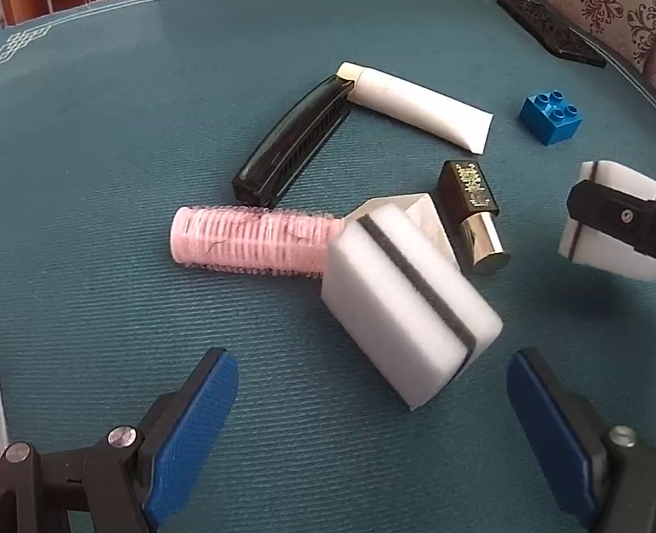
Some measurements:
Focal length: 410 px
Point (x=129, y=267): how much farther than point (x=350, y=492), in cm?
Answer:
4.5 centimeters
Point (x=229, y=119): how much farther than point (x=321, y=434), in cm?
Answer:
9.4 centimeters
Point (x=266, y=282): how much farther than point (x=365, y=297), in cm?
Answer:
4.2 centimeters
